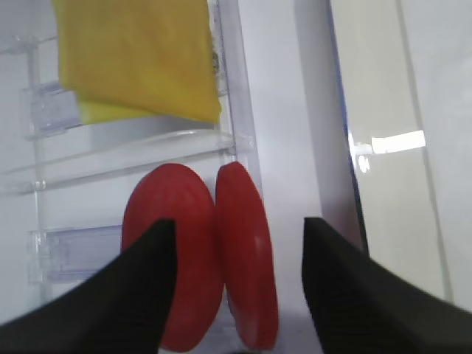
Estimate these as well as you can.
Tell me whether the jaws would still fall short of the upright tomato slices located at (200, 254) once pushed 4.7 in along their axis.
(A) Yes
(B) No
(B) No
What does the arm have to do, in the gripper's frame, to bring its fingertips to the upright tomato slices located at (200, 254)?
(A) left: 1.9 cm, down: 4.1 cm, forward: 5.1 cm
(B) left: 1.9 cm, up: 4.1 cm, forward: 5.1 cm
(A) left: 1.9 cm, down: 4.1 cm, forward: 5.1 cm
